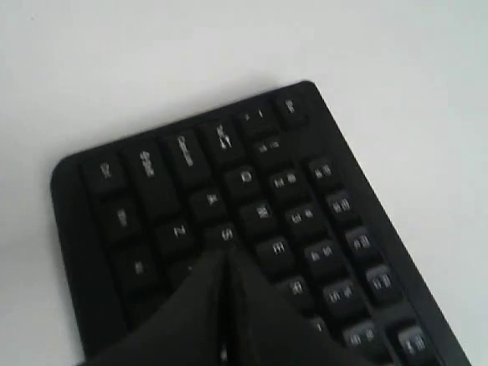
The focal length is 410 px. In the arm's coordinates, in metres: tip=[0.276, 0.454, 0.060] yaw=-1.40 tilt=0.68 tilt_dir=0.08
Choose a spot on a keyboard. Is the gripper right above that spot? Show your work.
Keyboard: at (259, 172)
Spot straight below the gripper: (207, 307)
Gap right in the picture ≈ 0.023 m
Gap up in the picture ≈ 0.061 m
Picture right, in the arm's axes = (cos(yaw), sin(yaw)) = (cos(-1.40), sin(-1.40)) = (0.170, -0.985)
Picture up, in the arm's axes = (-sin(yaw), cos(yaw)) = (0.985, 0.170)
Move = gap right * picture right + gap up * picture up = 0.023 * (0.170, -0.985) + 0.061 * (0.985, 0.170) = (0.064, -0.012) m
Target = tip + move = (0.276, 0.454) + (0.064, -0.012) = (0.340, 0.442) m
Length of the move = sqrt(0.064^2 + (-0.012)^2) = 0.065 m
Lined up (within 0.02 m)? 0.065 >= 0.02, so no
